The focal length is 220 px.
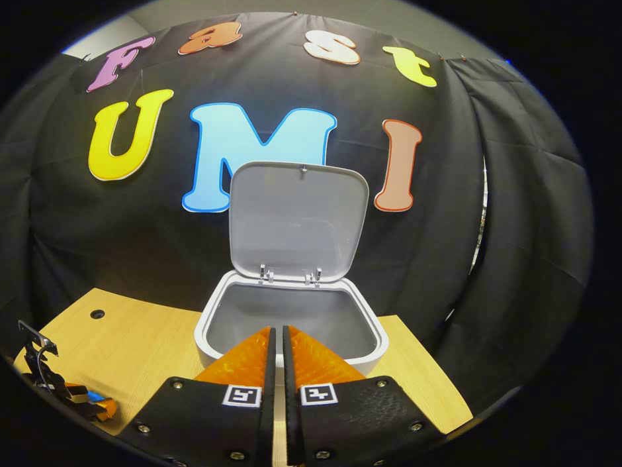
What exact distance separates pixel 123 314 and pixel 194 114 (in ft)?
2.219

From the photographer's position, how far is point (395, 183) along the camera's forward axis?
54.2cm

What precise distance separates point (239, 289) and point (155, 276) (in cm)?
35.8

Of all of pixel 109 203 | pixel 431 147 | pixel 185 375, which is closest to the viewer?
pixel 185 375

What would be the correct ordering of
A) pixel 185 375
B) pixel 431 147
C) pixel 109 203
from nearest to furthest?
pixel 185 375 < pixel 109 203 < pixel 431 147

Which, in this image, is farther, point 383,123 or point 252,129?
point 383,123

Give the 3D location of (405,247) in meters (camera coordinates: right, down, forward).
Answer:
(0.295, 0.046, 0.612)

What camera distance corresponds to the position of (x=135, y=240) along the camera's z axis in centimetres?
42.3

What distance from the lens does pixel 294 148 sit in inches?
17.62

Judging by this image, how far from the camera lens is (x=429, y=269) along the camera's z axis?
2.079ft

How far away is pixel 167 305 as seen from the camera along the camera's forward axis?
508mm

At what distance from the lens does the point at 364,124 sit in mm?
483

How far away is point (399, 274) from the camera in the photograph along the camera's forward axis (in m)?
0.636

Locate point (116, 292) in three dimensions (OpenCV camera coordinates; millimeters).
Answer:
(-636, 225, 454)

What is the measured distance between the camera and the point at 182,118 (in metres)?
0.372

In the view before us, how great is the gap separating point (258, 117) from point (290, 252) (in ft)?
1.206

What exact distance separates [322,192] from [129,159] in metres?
0.497

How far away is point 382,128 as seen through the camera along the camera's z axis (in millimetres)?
496

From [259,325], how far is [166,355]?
0.279 metres

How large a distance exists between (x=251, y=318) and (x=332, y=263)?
187 mm

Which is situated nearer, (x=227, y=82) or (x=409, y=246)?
(x=227, y=82)

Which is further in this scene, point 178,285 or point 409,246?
point 409,246

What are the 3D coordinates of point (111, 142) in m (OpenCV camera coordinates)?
(-0.529, -0.302, 0.327)
